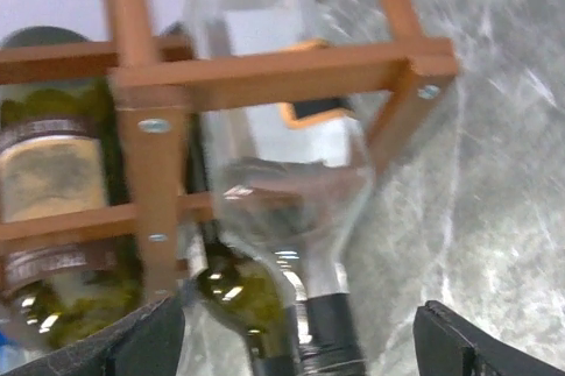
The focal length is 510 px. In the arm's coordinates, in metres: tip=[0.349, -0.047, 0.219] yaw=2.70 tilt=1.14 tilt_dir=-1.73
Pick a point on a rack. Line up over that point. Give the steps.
Rack: pixel (169, 85)
Where the gripper would land: (475, 331)
Gap right in the image: about -0.039 m
Gap up in the image: about 0.075 m
Image right, in the arm's axes = (cos(yaw), sin(yaw)) = (cos(2.70), sin(2.70)) = (-0.904, 0.427)
Image up, in the arm's axes = (-sin(yaw), cos(yaw)) = (-0.427, -0.904)
Move = gap right * image right + gap up * image up = -0.039 * (-0.904, 0.427) + 0.075 * (-0.427, -0.904) = (0.003, -0.084) m
Goal = tip + move = (0.349, -0.047) + (0.003, -0.084) = (0.352, -0.131) m
Length of the move = sqrt(0.003^2 + (-0.084)^2) = 0.084 m
Lined up already (within 0.02 m)? 0.084 >= 0.02, so no
